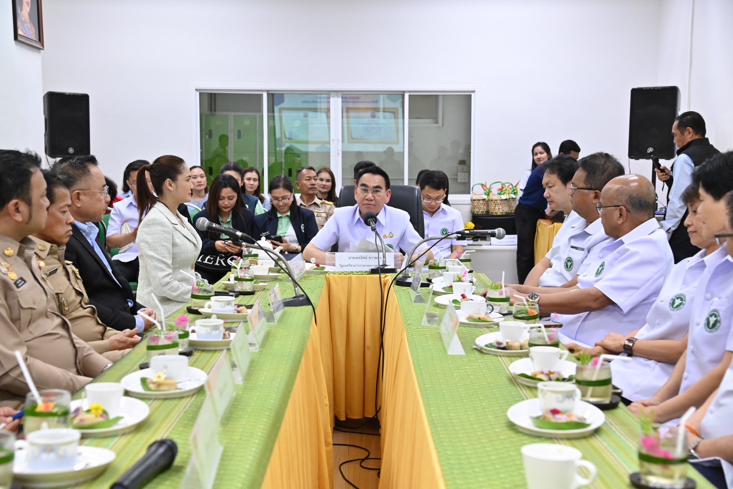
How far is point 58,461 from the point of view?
42.0 inches

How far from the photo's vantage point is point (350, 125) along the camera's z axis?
788 cm

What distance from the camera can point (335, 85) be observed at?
25.3ft

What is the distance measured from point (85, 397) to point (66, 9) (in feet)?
23.8

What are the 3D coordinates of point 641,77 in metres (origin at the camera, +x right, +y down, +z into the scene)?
(3.12, -1.90, 7.73)

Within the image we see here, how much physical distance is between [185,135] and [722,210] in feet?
22.1

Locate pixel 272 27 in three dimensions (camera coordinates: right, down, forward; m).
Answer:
(-1.05, -2.43, 7.64)

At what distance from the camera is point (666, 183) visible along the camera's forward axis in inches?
249

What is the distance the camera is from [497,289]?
2547mm

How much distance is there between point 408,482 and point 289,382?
37 cm

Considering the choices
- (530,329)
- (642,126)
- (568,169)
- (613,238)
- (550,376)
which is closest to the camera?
(550,376)

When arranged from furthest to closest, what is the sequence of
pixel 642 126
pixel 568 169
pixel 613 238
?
pixel 642 126, pixel 568 169, pixel 613 238

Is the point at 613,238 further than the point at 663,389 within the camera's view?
Yes

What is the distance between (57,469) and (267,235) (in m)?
3.71

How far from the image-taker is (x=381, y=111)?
7859 millimetres

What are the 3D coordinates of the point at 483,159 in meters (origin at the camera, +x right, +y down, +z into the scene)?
(1.35, -0.97, 7.84)

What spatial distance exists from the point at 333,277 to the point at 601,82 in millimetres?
5645

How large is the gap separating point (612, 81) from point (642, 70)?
1.16ft

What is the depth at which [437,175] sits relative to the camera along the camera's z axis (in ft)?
16.3

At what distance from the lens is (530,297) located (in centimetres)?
249

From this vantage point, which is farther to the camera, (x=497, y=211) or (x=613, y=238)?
(x=497, y=211)

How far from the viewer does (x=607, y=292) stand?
2.50 meters

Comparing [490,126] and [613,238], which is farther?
[490,126]
